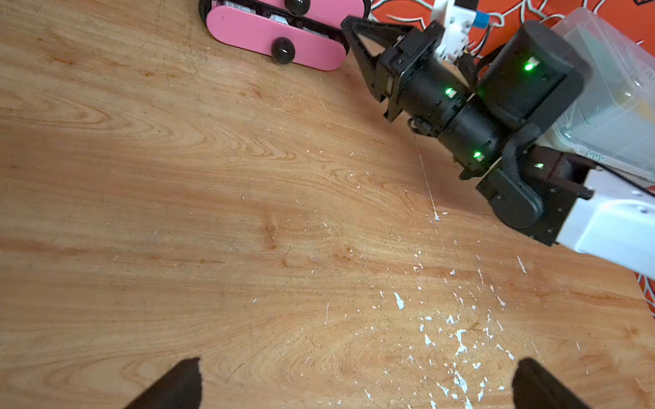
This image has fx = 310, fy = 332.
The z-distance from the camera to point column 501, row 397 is 370 mm.
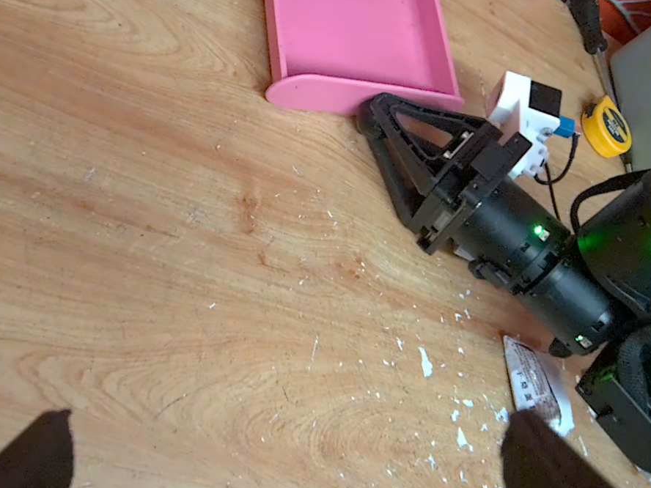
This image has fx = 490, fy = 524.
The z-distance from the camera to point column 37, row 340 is 251 mm.
